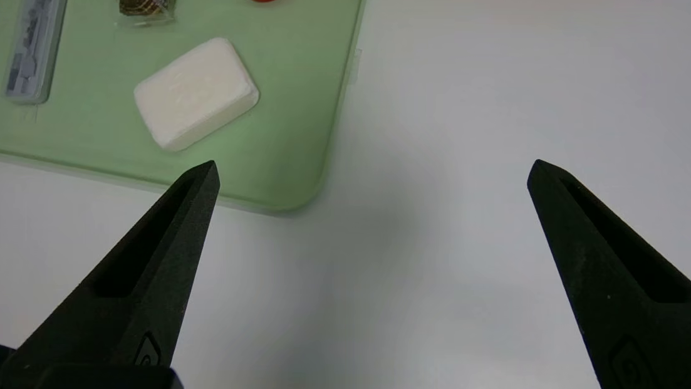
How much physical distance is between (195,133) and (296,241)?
11.2 cm

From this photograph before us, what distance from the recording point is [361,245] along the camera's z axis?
0.29 metres

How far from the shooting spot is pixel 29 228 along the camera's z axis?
325 millimetres

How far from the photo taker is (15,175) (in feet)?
1.11

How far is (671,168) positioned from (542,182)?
0.22 metres

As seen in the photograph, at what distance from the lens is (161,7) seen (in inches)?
12.81

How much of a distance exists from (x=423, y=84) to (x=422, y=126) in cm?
3.3

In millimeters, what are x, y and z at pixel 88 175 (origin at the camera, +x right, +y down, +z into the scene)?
(-210, -16, 324)

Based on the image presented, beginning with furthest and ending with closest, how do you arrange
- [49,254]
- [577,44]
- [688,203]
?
[49,254] → [577,44] → [688,203]

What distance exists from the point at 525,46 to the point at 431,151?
0.346 ft

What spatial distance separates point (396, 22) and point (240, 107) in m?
0.14

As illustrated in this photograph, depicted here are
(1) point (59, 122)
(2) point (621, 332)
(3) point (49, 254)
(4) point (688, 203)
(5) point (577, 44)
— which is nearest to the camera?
(2) point (621, 332)

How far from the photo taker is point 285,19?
0.33 meters

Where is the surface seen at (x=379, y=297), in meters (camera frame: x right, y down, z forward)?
(0.023, 0.070, 0.277)

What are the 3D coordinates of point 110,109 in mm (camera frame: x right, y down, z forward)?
(-198, -72, 336)

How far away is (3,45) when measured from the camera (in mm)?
367

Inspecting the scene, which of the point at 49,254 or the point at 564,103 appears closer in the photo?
the point at 564,103

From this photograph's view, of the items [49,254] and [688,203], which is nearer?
[688,203]

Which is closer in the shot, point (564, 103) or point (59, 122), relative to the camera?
point (564, 103)

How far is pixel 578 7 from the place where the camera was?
0.30 metres

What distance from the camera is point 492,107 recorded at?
0.29 m

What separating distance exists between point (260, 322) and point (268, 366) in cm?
3.0

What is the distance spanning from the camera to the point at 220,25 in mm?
337
